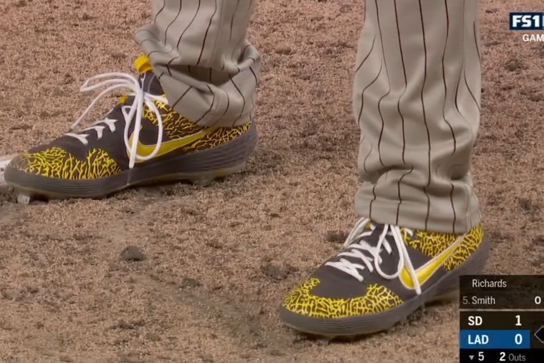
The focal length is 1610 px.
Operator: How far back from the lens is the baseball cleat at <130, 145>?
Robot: approximately 72.8 inches
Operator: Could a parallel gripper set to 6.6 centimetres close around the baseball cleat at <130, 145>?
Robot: no
